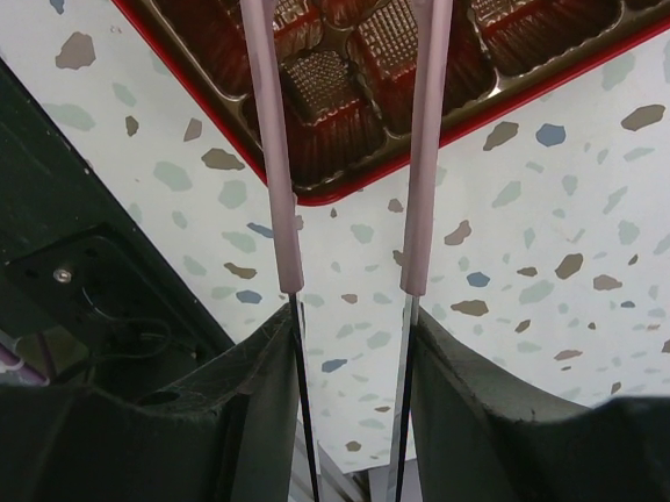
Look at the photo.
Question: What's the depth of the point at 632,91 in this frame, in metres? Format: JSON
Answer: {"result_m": 0.210}

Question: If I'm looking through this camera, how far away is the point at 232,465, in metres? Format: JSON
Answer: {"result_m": 0.064}

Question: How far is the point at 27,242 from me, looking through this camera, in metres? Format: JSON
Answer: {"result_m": 0.254}

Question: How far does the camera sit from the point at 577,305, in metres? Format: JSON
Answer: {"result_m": 0.303}

